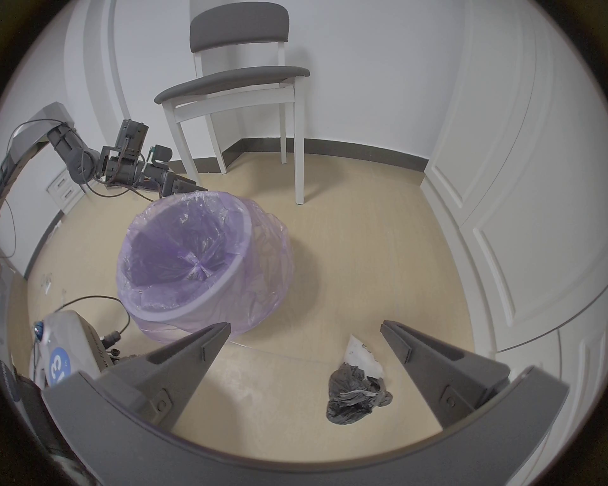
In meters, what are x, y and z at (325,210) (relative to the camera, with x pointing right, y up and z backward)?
(0.080, 0.121, -0.592)

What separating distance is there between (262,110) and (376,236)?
0.89 m

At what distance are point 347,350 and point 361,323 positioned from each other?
0.239 feet

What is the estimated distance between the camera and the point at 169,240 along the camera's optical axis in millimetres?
253

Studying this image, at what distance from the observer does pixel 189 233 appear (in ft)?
0.93

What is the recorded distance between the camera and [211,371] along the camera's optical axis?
274 mm

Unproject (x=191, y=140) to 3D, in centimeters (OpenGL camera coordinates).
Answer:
(-57.5, 52.7, -65.0)

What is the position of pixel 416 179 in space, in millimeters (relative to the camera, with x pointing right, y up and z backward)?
(640, 364, -781)

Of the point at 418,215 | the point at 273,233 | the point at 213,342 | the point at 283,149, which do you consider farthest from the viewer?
the point at 283,149

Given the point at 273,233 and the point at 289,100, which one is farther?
the point at 289,100

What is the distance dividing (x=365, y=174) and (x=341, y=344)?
0.77 meters

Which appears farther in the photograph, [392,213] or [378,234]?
[392,213]

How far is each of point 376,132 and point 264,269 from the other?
0.94 metres

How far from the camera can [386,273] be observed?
0.43 m

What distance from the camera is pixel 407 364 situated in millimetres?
64

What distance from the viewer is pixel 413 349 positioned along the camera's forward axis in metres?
0.06

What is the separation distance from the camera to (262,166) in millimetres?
814

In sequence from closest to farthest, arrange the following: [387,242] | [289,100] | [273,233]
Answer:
[273,233]
[289,100]
[387,242]

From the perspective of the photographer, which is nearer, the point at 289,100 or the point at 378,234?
the point at 289,100

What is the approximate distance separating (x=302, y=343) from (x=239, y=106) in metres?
0.58

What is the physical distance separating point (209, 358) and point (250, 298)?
0.443 feet

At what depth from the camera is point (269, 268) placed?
237 mm

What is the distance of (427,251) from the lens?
1.562ft
